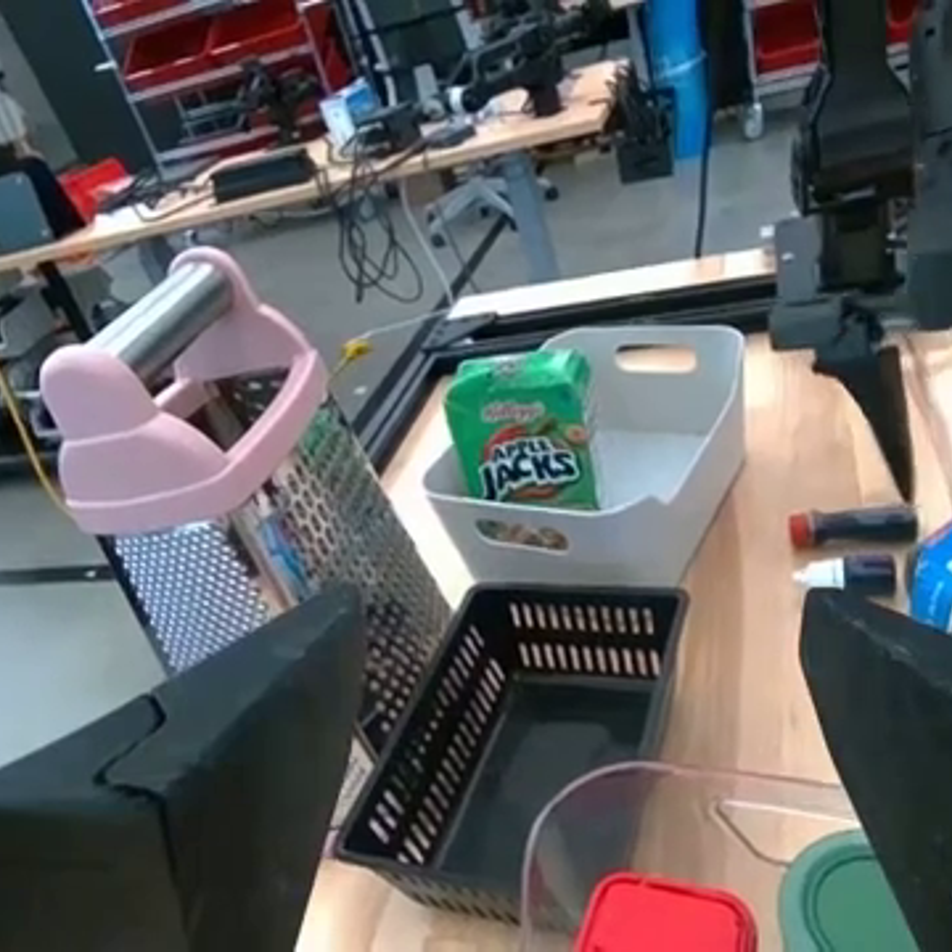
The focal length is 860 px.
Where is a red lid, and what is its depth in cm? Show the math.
Position in the image: (649, 913)
Edge pixels: (588, 912), (747, 912)
Apparent size = 747 - 588 = 159 px
True size: about 4.5 cm
Depth = focal length * true size / apparent size = 860 * 4.5 / 159 = 24.3 cm
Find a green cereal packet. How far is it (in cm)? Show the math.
Position in the image: (519, 421)
Edge pixels: (453, 439), (590, 428)
Apparent size = sqrt((590 - 453)^2 + (439 - 428)^2) = 137 px
True size: about 7.7 cm
Depth = focal length * true size / apparent size = 860 * 7.7 / 137 = 48.3 cm
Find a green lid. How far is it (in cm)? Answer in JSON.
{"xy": [860, 908], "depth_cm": 20.5}
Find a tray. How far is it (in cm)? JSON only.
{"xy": [543, 696], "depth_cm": 43.1}
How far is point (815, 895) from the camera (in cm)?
21.2
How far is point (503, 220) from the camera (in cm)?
363.2
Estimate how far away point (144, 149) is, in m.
4.886
